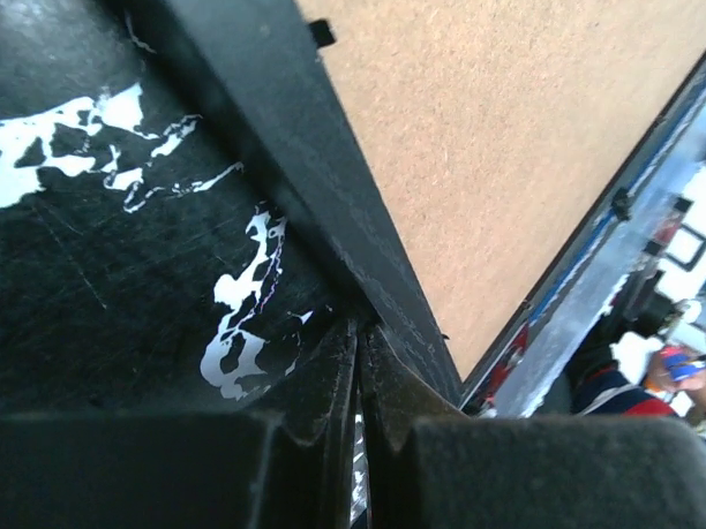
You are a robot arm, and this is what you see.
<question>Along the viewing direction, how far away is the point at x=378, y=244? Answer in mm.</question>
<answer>roughly 122 millimeters</answer>
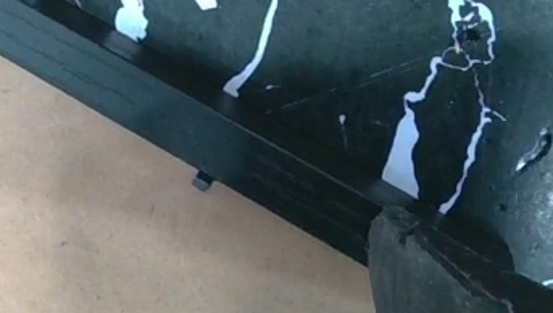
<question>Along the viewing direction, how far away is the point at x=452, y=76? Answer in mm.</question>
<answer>roughly 158 millimeters</answer>
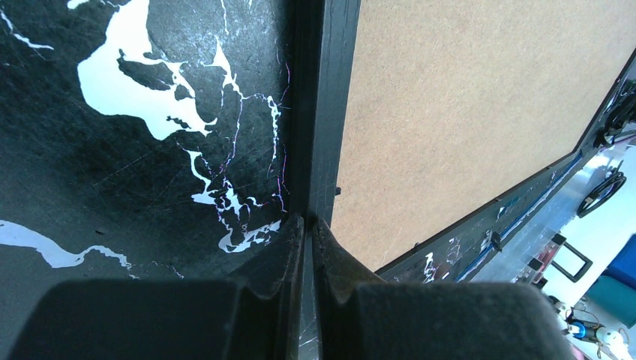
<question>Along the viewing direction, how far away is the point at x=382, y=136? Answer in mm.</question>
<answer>roughly 155 millimeters</answer>
